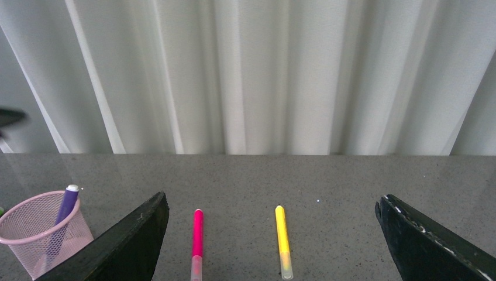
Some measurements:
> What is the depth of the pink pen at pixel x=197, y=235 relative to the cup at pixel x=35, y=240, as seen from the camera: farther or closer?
farther
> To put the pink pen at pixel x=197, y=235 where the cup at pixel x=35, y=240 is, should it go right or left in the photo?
left
